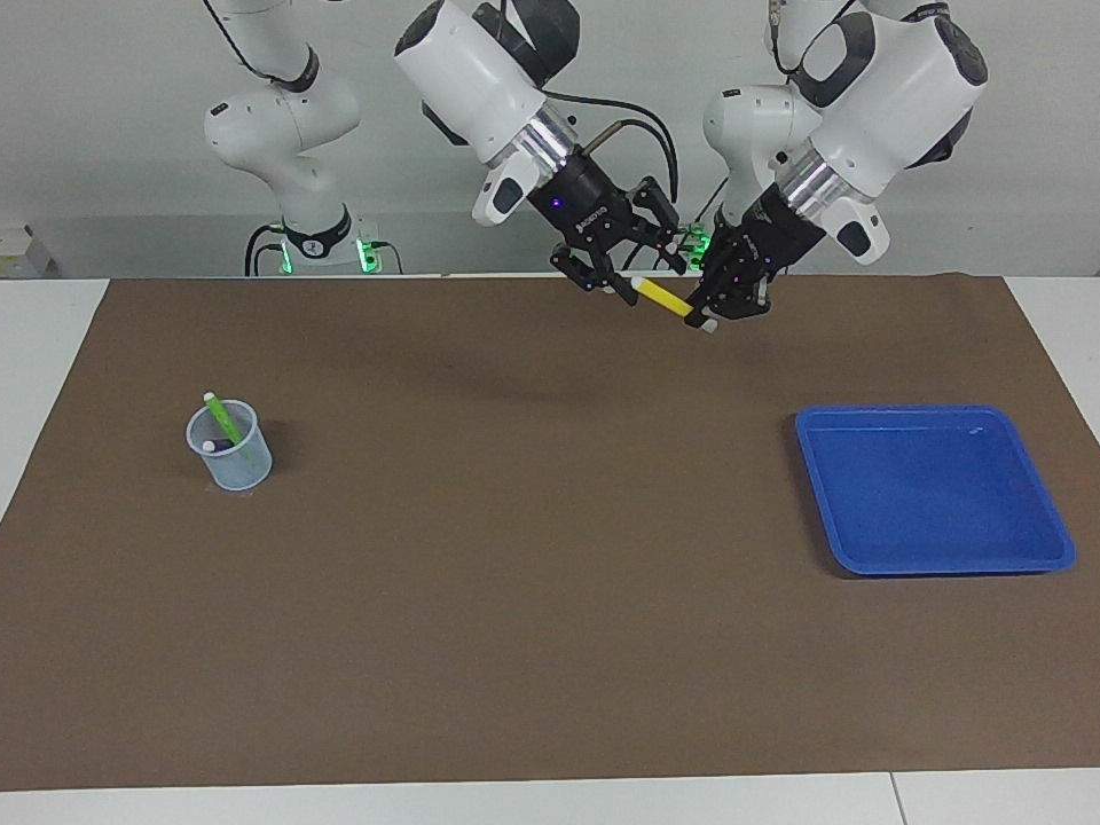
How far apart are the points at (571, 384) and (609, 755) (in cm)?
53.3
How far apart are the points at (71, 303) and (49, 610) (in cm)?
55.3
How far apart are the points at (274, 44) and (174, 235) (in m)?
1.110
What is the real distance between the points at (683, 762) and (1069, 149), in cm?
193.2
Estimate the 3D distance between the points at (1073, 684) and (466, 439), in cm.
83.3
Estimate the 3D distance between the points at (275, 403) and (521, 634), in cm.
51.7
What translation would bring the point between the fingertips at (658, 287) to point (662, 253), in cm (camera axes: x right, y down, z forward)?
-0.2, -2.7, -4.2
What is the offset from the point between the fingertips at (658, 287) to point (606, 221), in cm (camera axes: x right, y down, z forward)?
-6.2, -5.5, -6.0
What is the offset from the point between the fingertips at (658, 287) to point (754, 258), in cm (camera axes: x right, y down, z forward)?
9.1, -2.1, -4.8
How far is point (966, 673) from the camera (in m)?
0.860
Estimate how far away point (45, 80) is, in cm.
155.6
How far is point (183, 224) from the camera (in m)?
1.889
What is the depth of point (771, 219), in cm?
68.4
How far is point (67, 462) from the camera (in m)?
1.003
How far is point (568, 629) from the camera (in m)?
0.884
